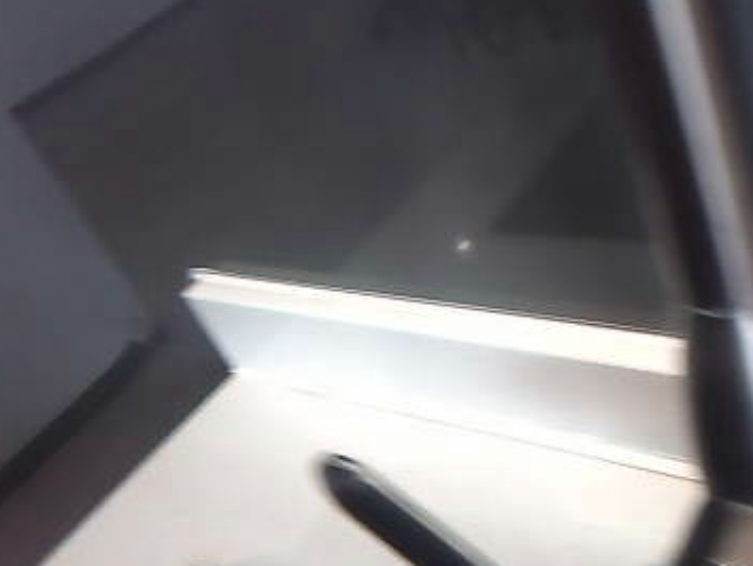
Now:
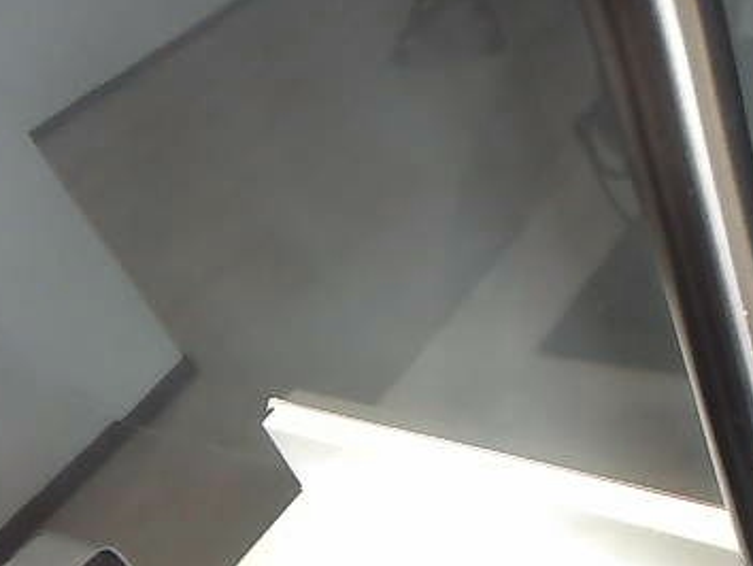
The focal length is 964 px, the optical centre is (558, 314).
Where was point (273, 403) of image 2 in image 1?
[196, 273]
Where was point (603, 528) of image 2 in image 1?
[550, 374]
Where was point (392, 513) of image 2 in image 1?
[328, 391]
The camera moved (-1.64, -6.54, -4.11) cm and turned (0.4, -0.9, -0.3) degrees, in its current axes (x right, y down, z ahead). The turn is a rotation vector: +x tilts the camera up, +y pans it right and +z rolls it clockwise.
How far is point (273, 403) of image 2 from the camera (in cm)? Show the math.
Match in image 1: (196, 273)
Lens distortion: small
With the camera's turn undone = (196, 273) rotated by (-0.4, 0.9, 0.3) degrees = (213, 278)
Shift in y = 278 − 403 = -125 px
Pixels from centre = 278 − 314 = -36 px
Depth = (focal length × move down − pixels from centre × move ahead) / shift = (964 × (-6.54) − (-36) × (-4.11)) / (-125) = (-6304.56 − 147.96) / (-125) = -6452.52 / (-125) = 51.6 cm
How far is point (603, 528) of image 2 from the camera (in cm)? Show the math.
Match in image 1: (550, 374)
Lens distortion: small
With the camera's turn undone = (550, 374) rotated by (-0.4, 0.9, 0.3) degrees = (565, 381)
Shift in y = 381 − 528 = -147 px
Pixels from centre = 381 − 314 = 67 px
Depth = (focal length × move down − pixels from centre × move ahead) / shift = (964 × (-6.54) − 67 × (-4.11)) / (-147) = (-6304.56 − (-275.37)) / (-147) = -6029.19 / (-147) = 41.0 cm
